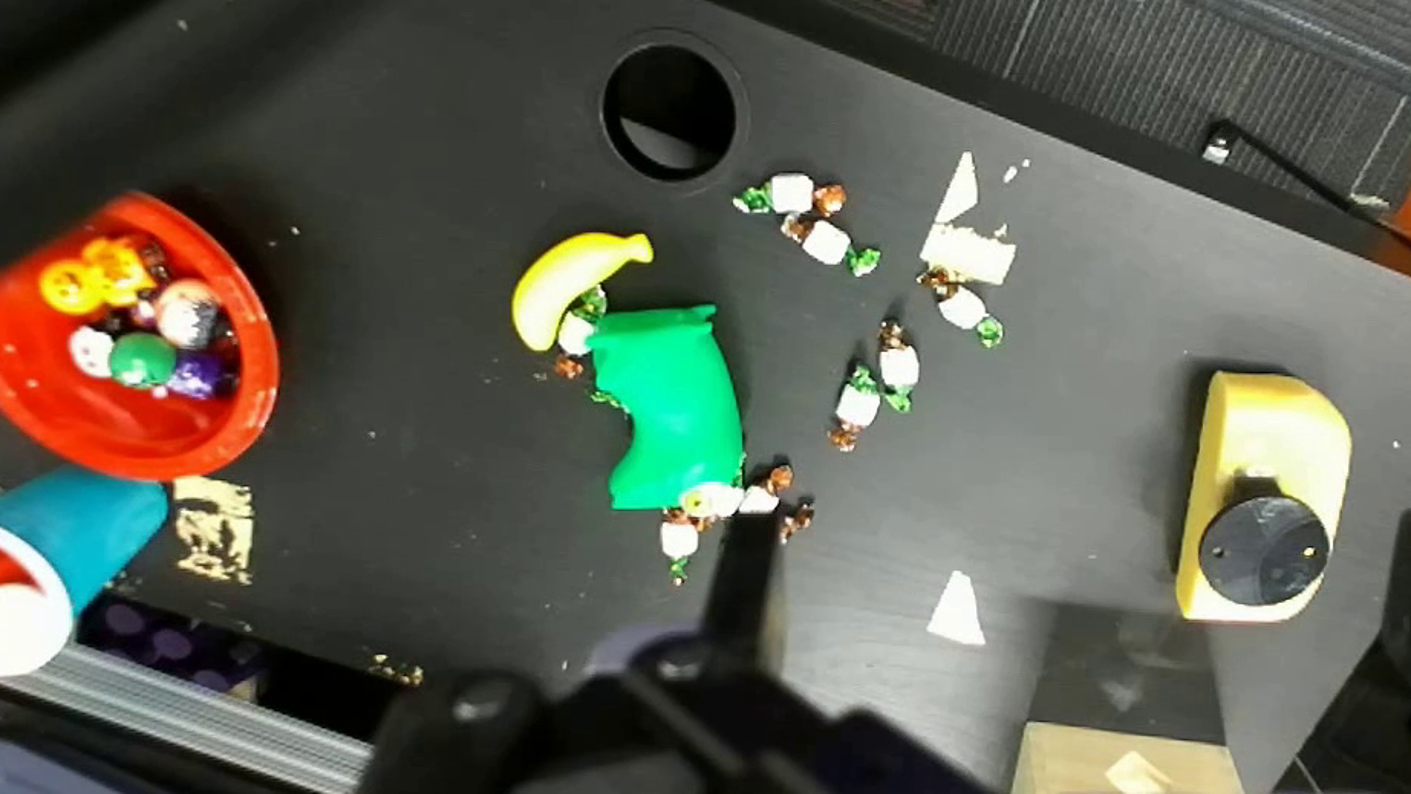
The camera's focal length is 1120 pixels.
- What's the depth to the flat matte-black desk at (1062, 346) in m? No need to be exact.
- Estimated at 0.66 m.
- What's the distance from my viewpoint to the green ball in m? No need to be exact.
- Around 0.62 m.
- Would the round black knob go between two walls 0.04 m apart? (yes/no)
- No.
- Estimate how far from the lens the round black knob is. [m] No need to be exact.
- Around 0.62 m.
